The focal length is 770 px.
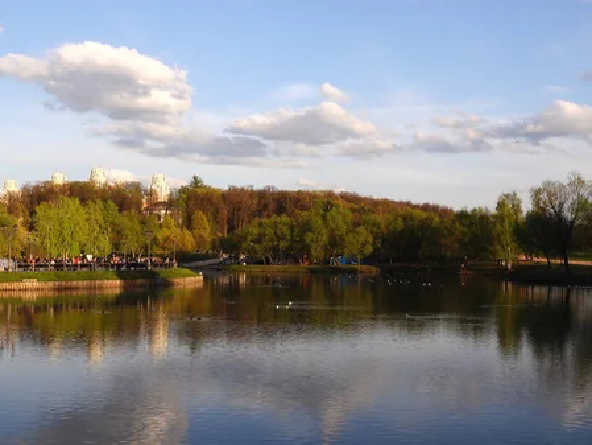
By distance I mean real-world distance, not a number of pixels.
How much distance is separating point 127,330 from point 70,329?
3.86 metres

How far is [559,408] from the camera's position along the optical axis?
2843 centimetres

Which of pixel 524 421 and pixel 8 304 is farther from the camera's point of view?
pixel 8 304

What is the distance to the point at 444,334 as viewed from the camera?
49442 millimetres

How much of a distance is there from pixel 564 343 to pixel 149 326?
26907mm

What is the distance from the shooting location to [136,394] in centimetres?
3074

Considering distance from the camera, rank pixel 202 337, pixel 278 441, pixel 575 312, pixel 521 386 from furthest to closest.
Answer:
pixel 575 312
pixel 202 337
pixel 521 386
pixel 278 441

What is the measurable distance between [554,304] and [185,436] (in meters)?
55.9

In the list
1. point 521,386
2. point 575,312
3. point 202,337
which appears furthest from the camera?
point 575,312

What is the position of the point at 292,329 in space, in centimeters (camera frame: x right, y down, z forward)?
(-26, 717, 5141)

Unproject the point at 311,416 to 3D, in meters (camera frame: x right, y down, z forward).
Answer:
(0.56, 6.85, 27.07)

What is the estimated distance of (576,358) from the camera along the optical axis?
131ft

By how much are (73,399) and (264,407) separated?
7.65 m

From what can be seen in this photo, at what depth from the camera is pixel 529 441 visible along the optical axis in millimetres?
24003

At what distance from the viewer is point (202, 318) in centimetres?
5795

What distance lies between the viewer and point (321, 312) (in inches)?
2507

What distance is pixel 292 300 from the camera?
253 feet

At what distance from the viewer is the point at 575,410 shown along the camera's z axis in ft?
92.6

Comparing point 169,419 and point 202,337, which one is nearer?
point 169,419

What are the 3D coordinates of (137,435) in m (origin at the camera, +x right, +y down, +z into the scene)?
(-5.12, 6.87, 24.81)

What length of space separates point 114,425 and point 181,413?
2.54 meters

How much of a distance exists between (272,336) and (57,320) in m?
18.3

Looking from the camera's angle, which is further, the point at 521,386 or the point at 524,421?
the point at 521,386
